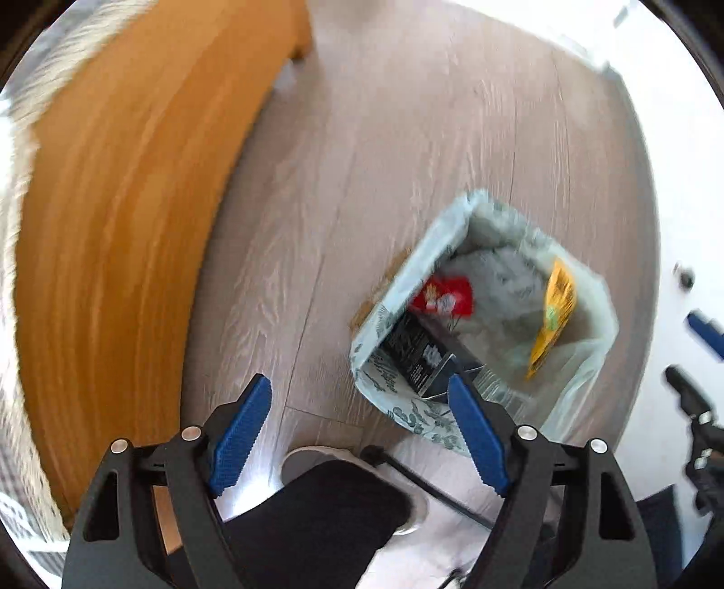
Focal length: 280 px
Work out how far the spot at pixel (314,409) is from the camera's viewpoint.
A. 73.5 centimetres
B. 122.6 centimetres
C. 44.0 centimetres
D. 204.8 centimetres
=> C.
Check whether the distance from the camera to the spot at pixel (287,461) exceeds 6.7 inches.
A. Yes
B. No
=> A.
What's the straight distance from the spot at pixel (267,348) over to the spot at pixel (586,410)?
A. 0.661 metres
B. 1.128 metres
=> A.
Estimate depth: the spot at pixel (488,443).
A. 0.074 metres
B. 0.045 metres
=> A.
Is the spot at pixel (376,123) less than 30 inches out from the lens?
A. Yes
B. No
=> A.
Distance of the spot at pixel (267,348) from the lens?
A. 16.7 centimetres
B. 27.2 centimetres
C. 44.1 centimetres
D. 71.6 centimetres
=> C.
